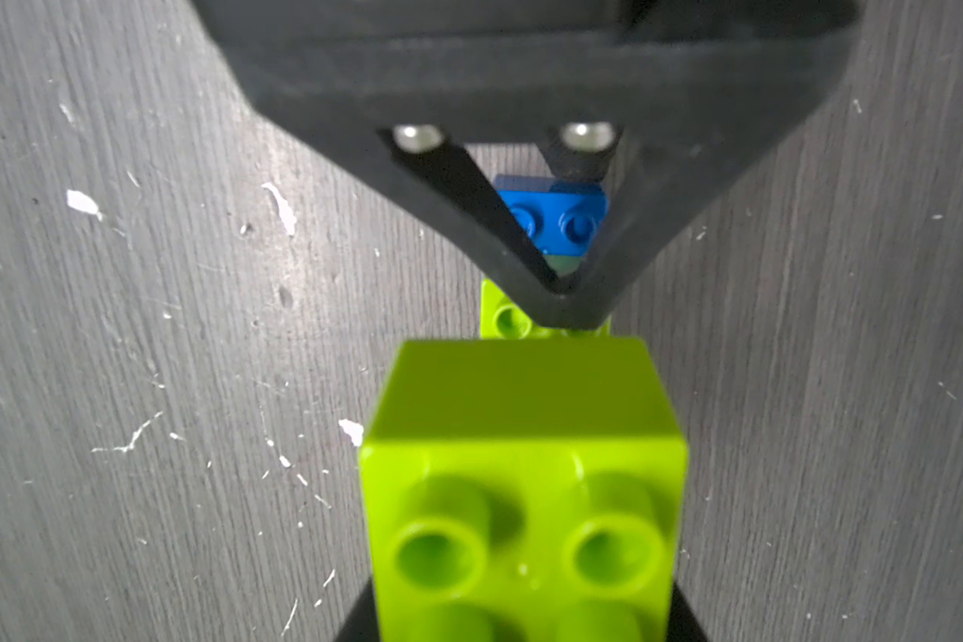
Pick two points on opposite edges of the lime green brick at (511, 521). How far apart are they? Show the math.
Actual size ≈ 3.5 cm
Edges: (368, 521), (679, 521)
Apparent size = 679 − 368 = 311 px
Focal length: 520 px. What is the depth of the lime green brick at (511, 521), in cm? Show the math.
Depth = focal length × actual size ÷ apparent size = 520 × 3.5 ÷ 311 = 5.9 cm
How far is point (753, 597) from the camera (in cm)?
20.0
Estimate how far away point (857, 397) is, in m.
0.17
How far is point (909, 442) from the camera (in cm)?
17.8
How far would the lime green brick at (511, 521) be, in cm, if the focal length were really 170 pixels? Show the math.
Depth = focal length × actual size ÷ apparent size = 170 × 3.5 ÷ 311 = 1.9 cm
